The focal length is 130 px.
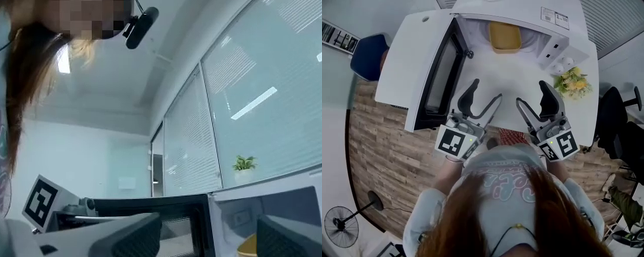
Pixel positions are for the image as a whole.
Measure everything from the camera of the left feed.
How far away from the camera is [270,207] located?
0.315m

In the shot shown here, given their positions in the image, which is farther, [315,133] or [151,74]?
[151,74]

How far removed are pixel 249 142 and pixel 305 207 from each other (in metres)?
0.390

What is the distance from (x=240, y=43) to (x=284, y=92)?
56.3cm

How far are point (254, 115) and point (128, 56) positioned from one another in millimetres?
2451

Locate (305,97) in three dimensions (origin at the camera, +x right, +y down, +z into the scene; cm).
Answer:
(52.8, -15.3, 30.2)

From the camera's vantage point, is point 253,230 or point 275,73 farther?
point 275,73

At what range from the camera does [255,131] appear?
52.1cm

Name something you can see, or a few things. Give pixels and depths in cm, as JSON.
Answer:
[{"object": "container", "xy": [246, 255], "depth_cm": 14.0}]

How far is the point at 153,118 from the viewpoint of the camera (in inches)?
109.96

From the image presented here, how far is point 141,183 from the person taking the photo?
7.777 ft

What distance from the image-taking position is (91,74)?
2.685 metres

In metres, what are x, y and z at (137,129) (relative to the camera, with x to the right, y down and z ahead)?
(-0.519, 0.015, 2.972)

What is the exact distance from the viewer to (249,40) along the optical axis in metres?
0.671

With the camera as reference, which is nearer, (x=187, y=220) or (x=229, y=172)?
(x=187, y=220)

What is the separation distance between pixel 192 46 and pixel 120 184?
8.059 ft

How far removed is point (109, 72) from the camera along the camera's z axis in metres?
2.666

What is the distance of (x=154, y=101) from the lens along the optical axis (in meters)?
3.119
